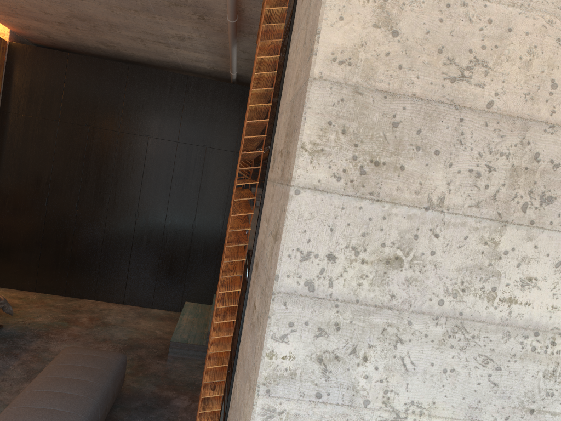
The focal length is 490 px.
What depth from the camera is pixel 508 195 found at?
0.94 m

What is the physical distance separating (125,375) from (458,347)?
390 cm

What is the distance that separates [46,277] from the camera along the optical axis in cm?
614

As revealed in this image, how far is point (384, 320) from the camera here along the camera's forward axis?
93 cm

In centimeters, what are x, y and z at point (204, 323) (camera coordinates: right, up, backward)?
(-87, -129, -558)

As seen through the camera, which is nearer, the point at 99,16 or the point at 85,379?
the point at 85,379

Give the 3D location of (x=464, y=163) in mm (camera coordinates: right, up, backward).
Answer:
(349, 89, -923)

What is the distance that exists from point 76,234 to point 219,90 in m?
2.56

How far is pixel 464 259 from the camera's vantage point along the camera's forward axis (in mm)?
938

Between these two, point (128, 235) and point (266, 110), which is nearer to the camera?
point (266, 110)

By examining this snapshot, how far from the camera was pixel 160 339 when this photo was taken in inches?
208

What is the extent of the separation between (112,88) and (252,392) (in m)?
5.77

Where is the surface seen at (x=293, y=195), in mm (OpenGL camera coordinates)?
(25, 28, -897)

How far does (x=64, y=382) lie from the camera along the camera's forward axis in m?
3.16

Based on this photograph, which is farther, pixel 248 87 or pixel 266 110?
pixel 248 87

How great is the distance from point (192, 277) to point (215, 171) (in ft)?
4.63

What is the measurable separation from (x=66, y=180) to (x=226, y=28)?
3.06 metres

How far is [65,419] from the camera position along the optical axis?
109 inches

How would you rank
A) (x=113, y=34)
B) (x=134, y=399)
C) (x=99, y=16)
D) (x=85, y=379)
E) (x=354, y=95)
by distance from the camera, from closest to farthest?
(x=354, y=95) < (x=85, y=379) < (x=134, y=399) < (x=99, y=16) < (x=113, y=34)

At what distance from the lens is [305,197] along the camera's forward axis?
0.90 m

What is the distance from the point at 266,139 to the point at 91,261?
4841 millimetres

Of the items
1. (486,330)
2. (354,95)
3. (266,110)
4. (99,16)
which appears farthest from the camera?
(99,16)

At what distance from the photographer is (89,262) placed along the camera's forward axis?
20.3 ft
